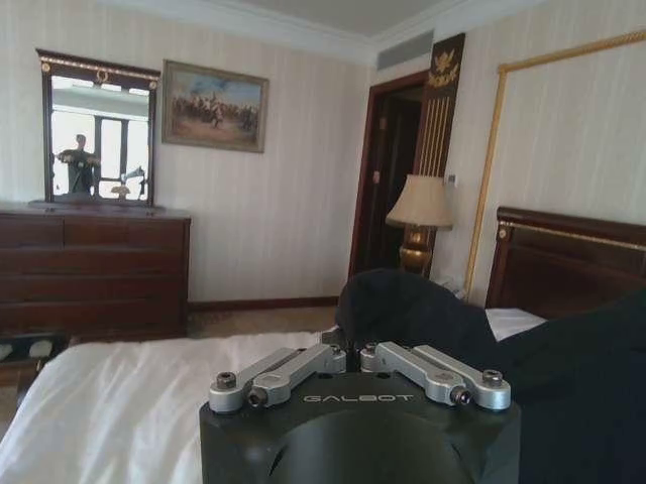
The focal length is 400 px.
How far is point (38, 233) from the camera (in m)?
2.417
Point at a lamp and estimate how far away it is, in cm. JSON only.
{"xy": [420, 207], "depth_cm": 246.3}
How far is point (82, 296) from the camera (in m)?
2.580
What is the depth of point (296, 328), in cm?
327.7
